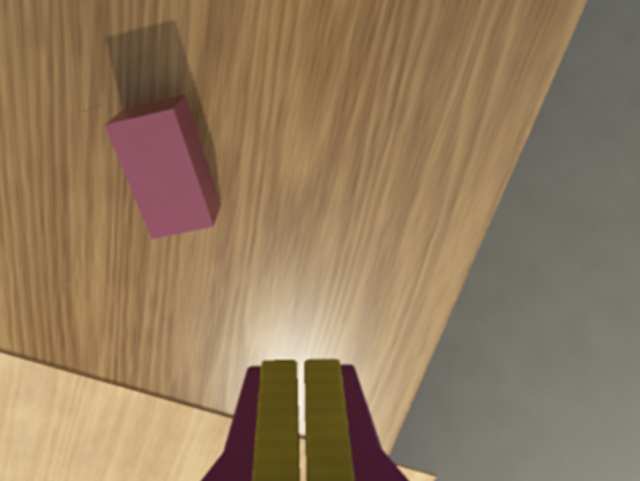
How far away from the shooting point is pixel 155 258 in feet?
0.675

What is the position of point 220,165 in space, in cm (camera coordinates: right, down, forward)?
(-3.6, -2.7, 18.8)

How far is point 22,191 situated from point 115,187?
3.5cm

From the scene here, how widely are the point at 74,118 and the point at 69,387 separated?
12.8cm

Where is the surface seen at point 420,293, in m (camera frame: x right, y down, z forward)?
(0.041, 0.022, 0.217)

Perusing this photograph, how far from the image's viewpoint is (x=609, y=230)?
0.637 m

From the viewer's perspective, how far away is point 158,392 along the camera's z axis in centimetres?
24.0

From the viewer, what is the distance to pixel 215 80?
0.174 m

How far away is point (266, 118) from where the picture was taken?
18.1cm

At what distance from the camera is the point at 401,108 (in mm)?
181

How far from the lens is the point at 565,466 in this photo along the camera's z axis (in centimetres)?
62.8

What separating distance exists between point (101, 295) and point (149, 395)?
5.7 centimetres

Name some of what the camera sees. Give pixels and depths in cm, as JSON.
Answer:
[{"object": "block", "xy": [165, 166], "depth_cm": 16.8}]

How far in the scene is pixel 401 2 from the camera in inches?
6.51
